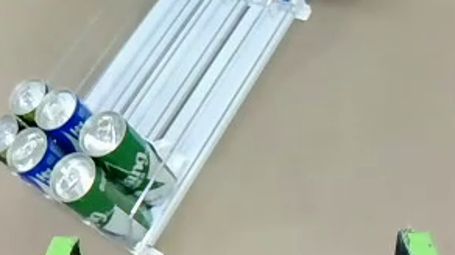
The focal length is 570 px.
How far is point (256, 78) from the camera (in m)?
0.703
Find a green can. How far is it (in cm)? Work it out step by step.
Pixel: (108, 139)
Endpoints: (110, 176), (145, 140)
Size in pixels = √((145 - 110)² + (176 - 140)²) = 50 px
True size ≈ 5.1 cm
Depth = focal length × true size / size in pixels = 570 × 5.1 / 50 = 58.1 cm
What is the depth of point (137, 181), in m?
0.574
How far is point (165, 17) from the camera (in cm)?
80.4
